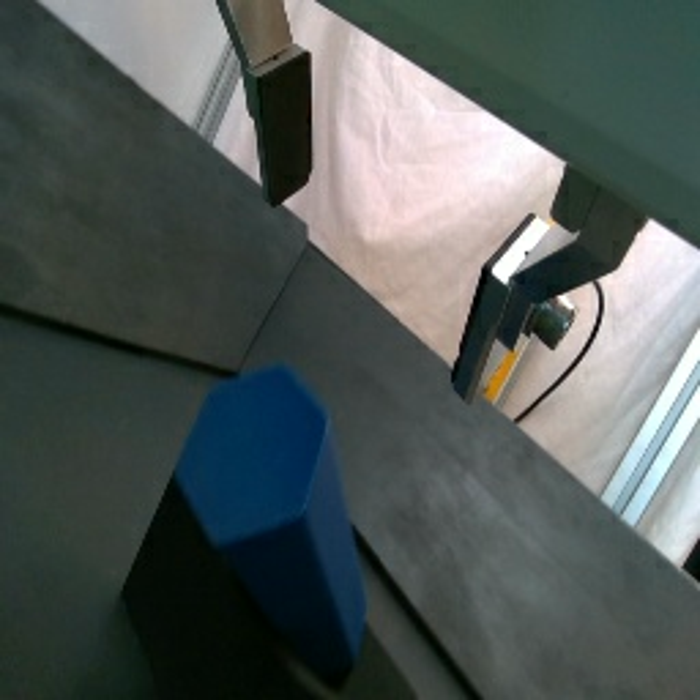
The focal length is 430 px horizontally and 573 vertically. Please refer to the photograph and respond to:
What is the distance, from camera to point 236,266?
20.54 inches

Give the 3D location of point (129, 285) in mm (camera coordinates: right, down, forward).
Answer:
(-199, -48, 401)

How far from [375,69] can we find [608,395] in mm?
541

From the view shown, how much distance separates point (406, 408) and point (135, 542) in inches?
11.98

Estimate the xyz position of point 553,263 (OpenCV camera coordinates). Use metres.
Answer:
(0.048, -0.015, 0.097)

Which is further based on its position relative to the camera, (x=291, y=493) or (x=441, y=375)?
(x=441, y=375)

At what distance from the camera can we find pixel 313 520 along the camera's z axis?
0.132 m

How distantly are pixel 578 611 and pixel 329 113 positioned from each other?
0.685 m

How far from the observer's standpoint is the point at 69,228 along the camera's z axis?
1.180 feet

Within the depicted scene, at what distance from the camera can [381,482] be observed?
0.425m

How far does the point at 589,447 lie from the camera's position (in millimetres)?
512

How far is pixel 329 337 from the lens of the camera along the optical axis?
0.538 m

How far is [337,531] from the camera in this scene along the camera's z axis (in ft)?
0.543

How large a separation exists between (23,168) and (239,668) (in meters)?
0.338

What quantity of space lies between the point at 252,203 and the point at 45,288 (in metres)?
0.273

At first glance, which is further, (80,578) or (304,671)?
(80,578)

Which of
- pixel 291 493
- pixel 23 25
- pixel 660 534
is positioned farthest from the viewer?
pixel 660 534

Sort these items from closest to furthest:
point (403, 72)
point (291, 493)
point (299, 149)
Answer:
point (291, 493) → point (299, 149) → point (403, 72)

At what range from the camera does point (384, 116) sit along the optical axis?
2.365 ft

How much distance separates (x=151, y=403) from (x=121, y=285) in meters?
0.097

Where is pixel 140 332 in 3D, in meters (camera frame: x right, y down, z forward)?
(-0.191, -0.015, 0.406)

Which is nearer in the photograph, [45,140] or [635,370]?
[45,140]

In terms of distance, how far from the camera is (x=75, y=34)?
0.384 m
